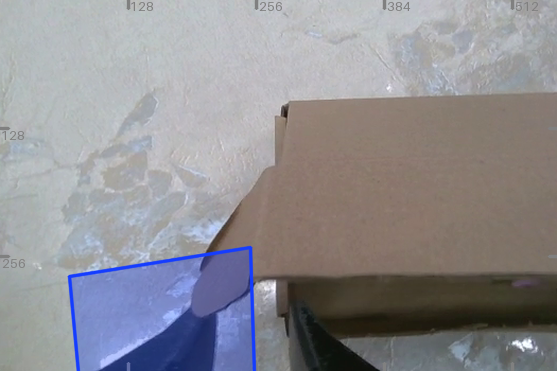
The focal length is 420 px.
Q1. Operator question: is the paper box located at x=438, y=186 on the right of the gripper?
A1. yes

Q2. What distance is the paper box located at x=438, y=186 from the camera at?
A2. 0.089 m

